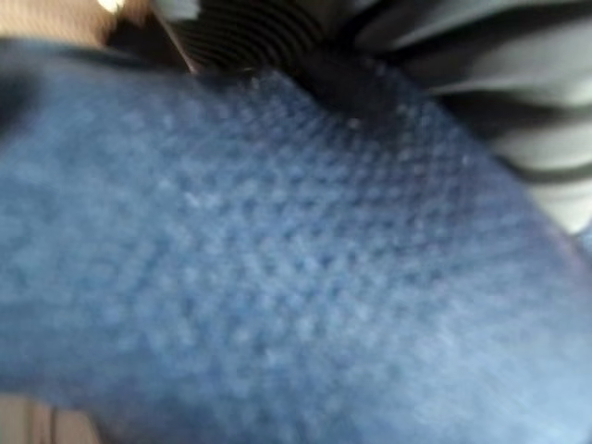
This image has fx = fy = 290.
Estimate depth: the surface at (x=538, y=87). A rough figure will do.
approx. 6 centimetres
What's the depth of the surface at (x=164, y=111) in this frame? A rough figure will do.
approx. 6 centimetres
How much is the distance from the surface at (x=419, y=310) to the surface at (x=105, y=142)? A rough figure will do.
approx. 7 centimetres
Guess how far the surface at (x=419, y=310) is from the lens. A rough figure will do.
approx. 5 centimetres
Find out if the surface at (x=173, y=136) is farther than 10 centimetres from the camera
nope
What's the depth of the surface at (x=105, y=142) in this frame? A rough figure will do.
approx. 5 centimetres
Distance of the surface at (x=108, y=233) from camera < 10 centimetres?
yep
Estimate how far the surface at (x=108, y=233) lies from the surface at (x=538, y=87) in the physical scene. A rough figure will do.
approx. 9 centimetres
